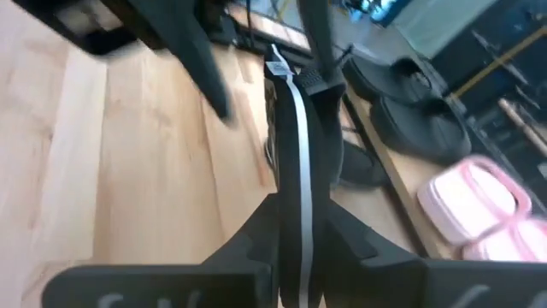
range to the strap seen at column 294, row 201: 0.079 meters
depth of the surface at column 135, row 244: 0.290 meters
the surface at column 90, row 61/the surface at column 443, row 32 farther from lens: the surface at column 443, row 32
